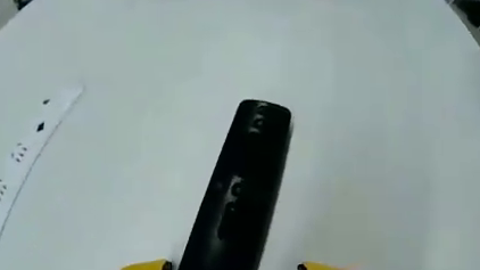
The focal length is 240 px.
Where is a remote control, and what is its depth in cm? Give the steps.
Location: (236, 218)
Endpoints: (199, 209), (267, 232)
Span in pixels = √((267 − 199)² + (232 − 209)²) = 72 px
Actual span ≈ 4.1 cm
Distance from the camera = focal length × actual span ÷ span in pixels = 240 × 4.1 ÷ 72 = 13.7 cm
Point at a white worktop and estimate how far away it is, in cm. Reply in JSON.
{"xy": [397, 147], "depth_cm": 17.0}
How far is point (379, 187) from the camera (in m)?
0.15
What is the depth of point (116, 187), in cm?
15.4
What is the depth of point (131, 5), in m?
0.29
